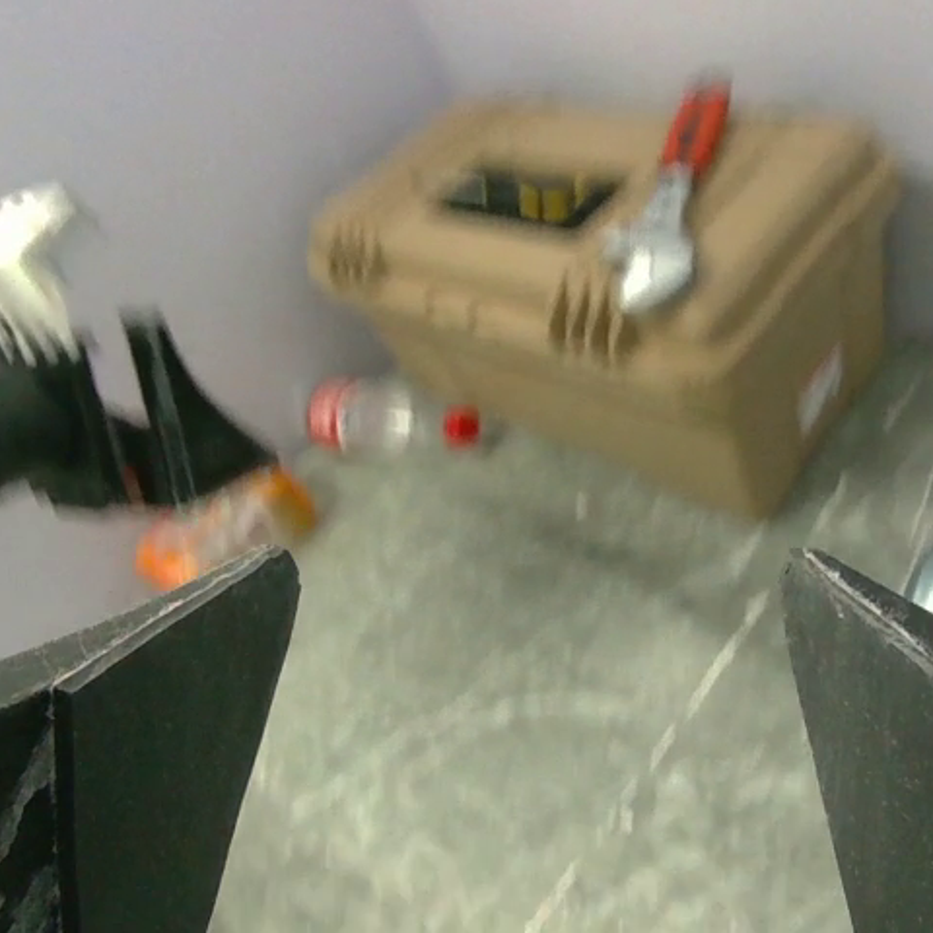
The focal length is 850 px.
For this image, determine the depth of the tan toolbox.
Answer: 485 mm
how far between the tan toolbox at [702, 389] and the bottle at [370, 416]
Answer: 418 mm
Tell me the distance from the camera to the bottle at [370, 416].
Answer: 806 mm
For a 46 mm opening, is the bottle at [370, 416] narrow enough? (yes/no)
Answer: no
